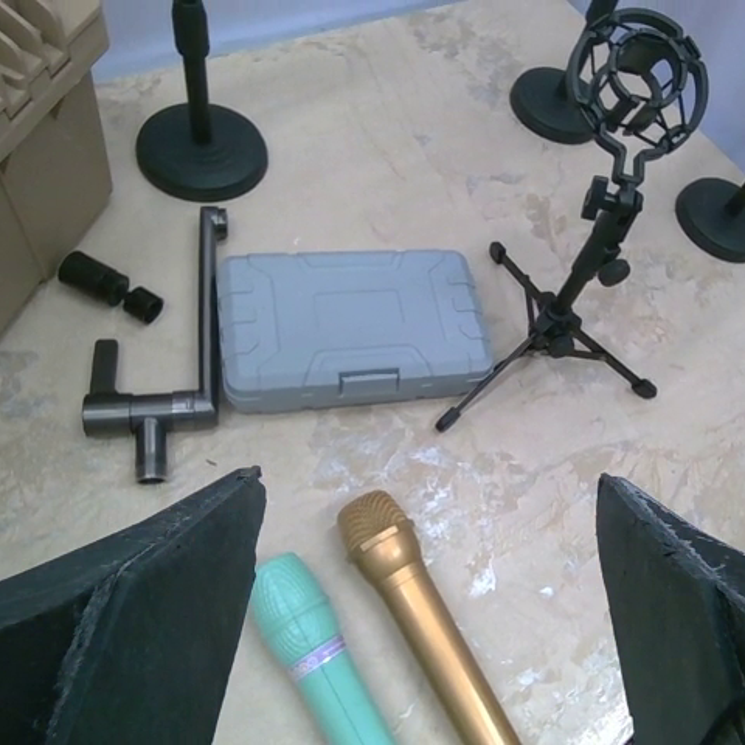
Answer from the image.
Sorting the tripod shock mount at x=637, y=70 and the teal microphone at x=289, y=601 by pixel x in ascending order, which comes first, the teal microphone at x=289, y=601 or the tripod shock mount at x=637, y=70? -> The teal microphone.
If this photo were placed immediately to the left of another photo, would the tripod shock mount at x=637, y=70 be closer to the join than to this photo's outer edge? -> Yes.
